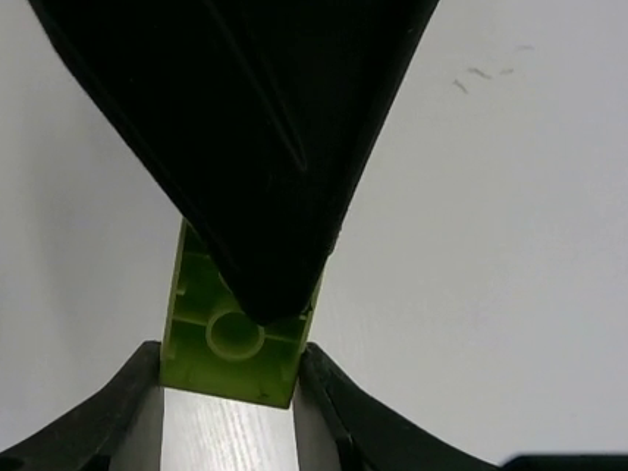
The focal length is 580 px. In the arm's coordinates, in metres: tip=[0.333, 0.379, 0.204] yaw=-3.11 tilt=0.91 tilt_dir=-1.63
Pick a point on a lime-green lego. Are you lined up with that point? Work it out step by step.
Lime-green lego: at (219, 352)
Where the gripper would land, going straight down: (230, 355)
Gap right in the image ~ -0.005 m
Gap up in the image ~ 0.002 m
Image right, in the arm's axes = (cos(yaw), sin(yaw)) = (cos(-3.11), sin(-3.11)) = (-1.000, -0.032)
Image up, in the arm's axes = (-sin(yaw), cos(yaw)) = (0.032, -1.000)
Move = gap right * image right + gap up * image up = -0.005 * (-1.000, -0.032) + 0.002 * (0.032, -1.000) = (0.005, -0.002) m
Target = tip + move = (0.333, 0.379) + (0.005, -0.002) = (0.338, 0.377) m
Length of the move = sqrt(0.005**2 + (-0.002)**2) = 0.005 m
Lined up (within 0.02 m)? 0.005 < 0.02, so yes
